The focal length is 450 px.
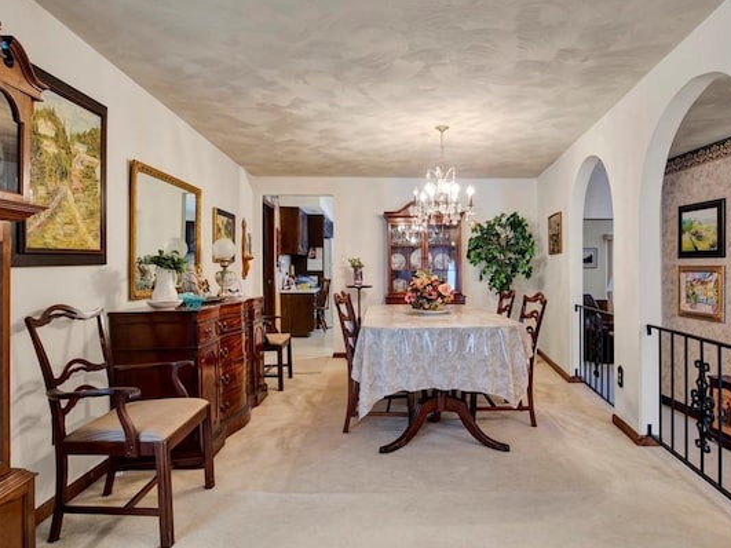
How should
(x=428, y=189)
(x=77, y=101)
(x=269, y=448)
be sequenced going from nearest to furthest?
(x=77, y=101), (x=269, y=448), (x=428, y=189)

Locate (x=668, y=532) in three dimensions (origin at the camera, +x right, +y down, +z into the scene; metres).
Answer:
(1.36, 1.16, 1.93)

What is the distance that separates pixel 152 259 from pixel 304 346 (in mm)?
4323

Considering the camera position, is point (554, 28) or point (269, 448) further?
point (269, 448)

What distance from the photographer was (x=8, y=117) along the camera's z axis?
5.39 feet

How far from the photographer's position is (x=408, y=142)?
14.0 ft

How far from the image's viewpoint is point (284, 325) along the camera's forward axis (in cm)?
778

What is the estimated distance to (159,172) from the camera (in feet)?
11.0

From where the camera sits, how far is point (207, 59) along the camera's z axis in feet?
8.68

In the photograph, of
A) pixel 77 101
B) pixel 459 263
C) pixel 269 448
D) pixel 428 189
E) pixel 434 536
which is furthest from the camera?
pixel 459 263

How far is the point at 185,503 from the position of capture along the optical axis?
2366 mm

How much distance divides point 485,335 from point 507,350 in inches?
6.8

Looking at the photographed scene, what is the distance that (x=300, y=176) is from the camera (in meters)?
6.00

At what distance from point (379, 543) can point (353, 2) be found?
2.42m

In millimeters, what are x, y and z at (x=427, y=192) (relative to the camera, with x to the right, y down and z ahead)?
(543, -709, 3819)

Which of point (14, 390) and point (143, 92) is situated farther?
point (143, 92)

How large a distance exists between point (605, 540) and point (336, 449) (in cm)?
167

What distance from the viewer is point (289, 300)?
7800 millimetres

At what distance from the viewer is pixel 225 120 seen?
3779mm

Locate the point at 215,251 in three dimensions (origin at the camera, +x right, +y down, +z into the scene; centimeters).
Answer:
(-122, -19, 375)

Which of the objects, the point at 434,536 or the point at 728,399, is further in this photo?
the point at 728,399

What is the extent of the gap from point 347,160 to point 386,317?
87.6 inches

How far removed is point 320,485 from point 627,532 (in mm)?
1537
